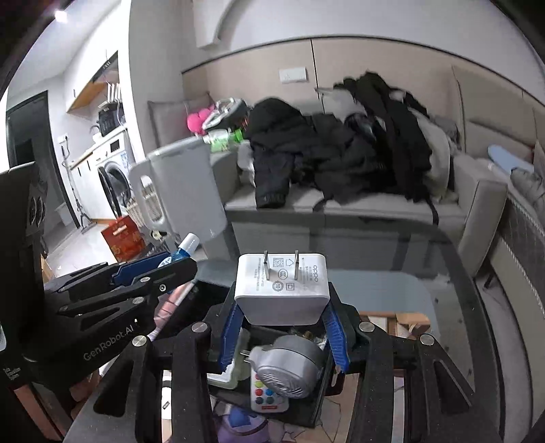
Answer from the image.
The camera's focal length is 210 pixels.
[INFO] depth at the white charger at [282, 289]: 95 mm.
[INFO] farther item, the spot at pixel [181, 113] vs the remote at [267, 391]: The spot at pixel [181, 113].
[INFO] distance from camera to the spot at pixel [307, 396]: 146 mm.
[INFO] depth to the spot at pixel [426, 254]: 334 mm.
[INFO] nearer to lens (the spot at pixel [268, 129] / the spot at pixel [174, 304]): The spot at pixel [174, 304].
